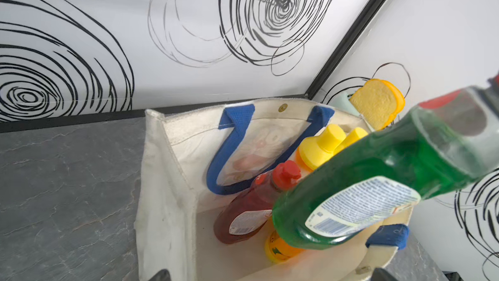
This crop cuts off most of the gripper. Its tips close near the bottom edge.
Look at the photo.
The left-right offset of the red bottle at pixel (240, 221) with respect to the end effector is 4.4 centimetres left.
Relative to where the gripper currently aims, the blue handle at pixel (236, 118) lies 3.4 centimetres left and 2.5 centimetres up.
From the look of it, the blue handle at pixel (236, 118) is 20.9 centimetres from the camera.
The remaining forward travel before the fingers are even with the red bottle at pixel (240, 221) is 17.4 centimetres.
